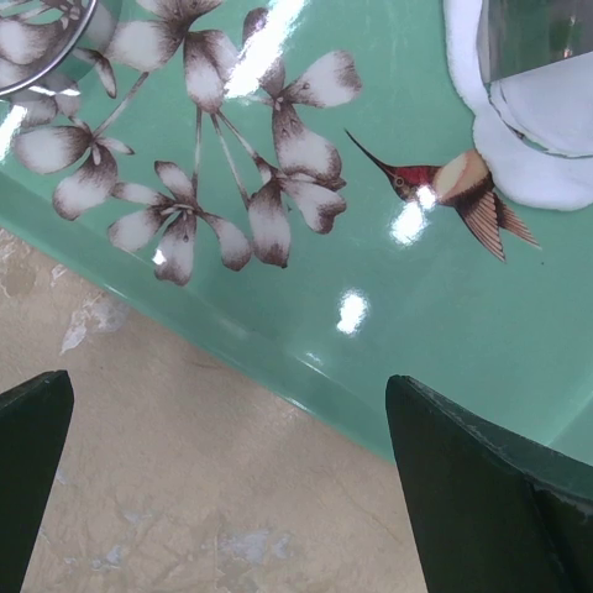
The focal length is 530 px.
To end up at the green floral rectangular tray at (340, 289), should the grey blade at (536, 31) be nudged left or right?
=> left
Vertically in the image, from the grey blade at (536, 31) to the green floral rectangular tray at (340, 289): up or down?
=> down
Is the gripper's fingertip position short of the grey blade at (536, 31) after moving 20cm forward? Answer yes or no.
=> No
